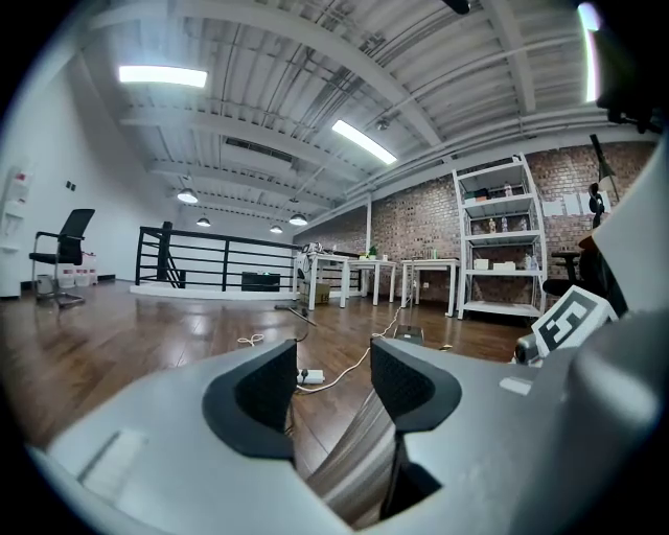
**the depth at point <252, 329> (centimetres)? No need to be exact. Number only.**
115

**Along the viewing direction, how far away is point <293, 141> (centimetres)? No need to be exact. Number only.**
242

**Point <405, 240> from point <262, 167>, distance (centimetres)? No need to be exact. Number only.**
325

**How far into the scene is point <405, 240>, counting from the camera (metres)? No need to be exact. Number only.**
2.97

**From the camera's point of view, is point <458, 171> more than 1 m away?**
Yes.

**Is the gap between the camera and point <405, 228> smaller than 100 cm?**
No.

